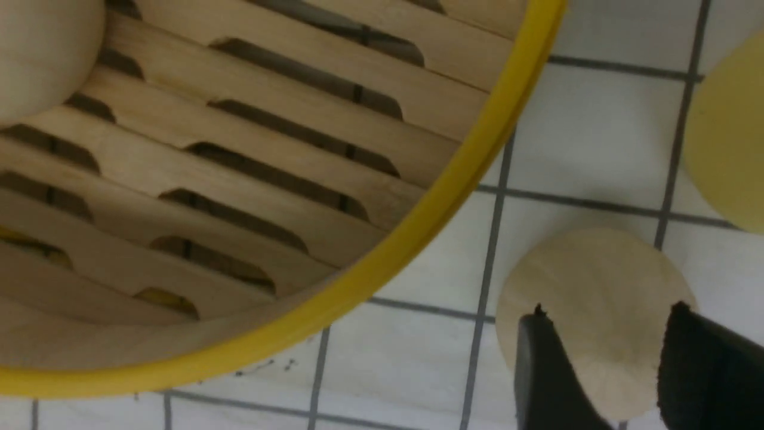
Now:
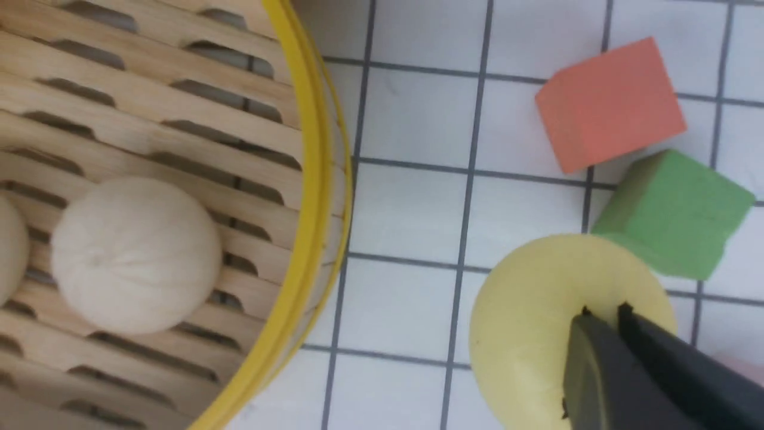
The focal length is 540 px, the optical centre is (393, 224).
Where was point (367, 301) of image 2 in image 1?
[548, 127]
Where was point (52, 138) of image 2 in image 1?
out of view
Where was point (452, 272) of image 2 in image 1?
[673, 88]
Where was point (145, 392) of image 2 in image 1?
[268, 226]
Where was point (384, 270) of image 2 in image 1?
[575, 84]
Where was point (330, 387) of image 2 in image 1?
[493, 238]
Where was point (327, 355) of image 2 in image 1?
[489, 197]
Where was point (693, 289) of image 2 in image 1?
out of view
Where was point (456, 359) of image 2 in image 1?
[666, 208]
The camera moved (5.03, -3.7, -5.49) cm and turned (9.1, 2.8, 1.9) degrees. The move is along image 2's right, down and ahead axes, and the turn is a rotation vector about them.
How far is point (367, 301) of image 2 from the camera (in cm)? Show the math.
Match in image 1: (548, 127)
Lens distortion: small
With the camera's turn undone = (548, 127) rotated by (-9.1, -2.8, -1.9) degrees = (516, 210)
Shift in x = 516 - 367 = 149 px
Pixels from centre = 516 - 393 = 123 px
Depth = (focal length * move right - pixels from centre * move ahead) / shift = (540 * 5.03 - 123 * (-5.49)) / 149 = (2716.2 - (-675.27)) / 149 = 3391.47 / 149 = 22.8 cm
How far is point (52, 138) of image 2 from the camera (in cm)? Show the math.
Match in image 1: out of view, so can't triangulate
Depth ≈ 20.4 cm
